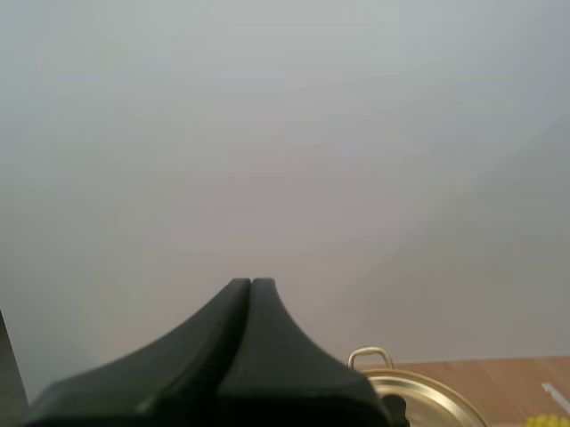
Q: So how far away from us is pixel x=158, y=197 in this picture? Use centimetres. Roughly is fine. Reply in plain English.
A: Depth: 49 cm.
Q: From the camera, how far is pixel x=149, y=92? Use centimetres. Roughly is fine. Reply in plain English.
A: About 46 cm from the camera.
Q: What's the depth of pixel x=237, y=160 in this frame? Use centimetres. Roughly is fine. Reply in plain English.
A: Estimated at 48 cm.
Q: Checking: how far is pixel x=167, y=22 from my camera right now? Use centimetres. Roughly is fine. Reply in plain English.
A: It's roughly 44 cm from the lens.
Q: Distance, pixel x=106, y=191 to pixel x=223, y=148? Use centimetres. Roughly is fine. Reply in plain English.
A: Looks like 18 cm.
